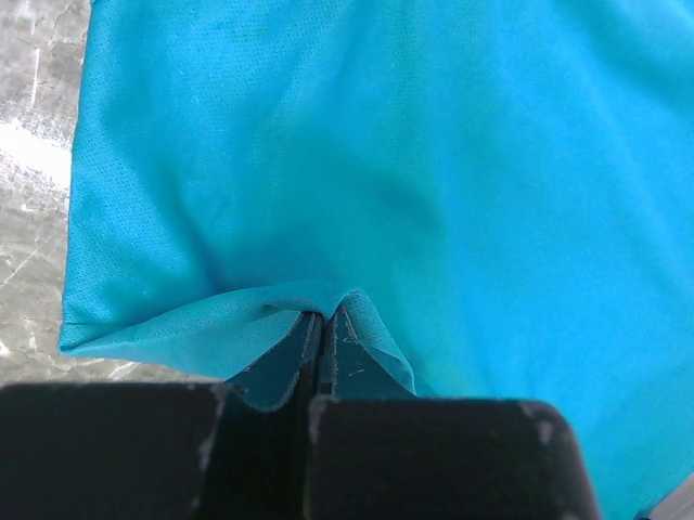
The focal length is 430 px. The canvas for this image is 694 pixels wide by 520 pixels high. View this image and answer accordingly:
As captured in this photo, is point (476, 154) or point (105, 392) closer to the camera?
point (105, 392)

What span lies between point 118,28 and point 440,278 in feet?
0.591

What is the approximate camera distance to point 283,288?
0.184 meters

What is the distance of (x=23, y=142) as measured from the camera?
6.34 inches

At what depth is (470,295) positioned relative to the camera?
0.784ft

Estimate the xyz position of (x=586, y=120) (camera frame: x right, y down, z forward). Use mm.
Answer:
(121, -72, 212)

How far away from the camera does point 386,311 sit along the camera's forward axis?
22.9 cm

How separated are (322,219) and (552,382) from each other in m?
0.198

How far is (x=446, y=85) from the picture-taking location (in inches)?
7.43

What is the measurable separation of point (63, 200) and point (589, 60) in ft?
0.803

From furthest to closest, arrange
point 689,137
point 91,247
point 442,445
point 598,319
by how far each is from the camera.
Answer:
point 598,319
point 689,137
point 91,247
point 442,445

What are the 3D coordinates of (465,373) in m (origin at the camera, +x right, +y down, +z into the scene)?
(0.074, 0.068, 0.259)

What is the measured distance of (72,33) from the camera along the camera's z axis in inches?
6.02

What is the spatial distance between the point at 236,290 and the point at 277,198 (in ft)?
0.148

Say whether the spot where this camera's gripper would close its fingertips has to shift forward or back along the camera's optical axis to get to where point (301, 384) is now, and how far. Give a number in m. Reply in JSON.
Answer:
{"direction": "back", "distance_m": 0.069}

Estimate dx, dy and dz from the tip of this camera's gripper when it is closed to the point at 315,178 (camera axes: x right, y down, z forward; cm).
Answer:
(-0.8, -5.6, 4.5)

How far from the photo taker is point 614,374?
289 mm

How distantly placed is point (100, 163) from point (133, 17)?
0.055 meters

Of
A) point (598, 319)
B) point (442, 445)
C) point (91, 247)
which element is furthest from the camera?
point (598, 319)

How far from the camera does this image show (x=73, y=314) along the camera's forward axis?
18.0 cm

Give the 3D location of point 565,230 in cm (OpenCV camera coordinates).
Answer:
(12.3, -1.8, 23.6)

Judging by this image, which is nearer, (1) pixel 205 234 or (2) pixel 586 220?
(1) pixel 205 234

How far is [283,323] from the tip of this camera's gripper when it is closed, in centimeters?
4.4

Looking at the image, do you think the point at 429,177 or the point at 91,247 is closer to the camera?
the point at 91,247

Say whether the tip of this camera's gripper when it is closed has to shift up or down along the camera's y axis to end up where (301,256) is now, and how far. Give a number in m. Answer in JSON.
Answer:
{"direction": "up", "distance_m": 0.021}

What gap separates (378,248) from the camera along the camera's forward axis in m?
0.215

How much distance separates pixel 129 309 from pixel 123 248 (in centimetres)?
2.9
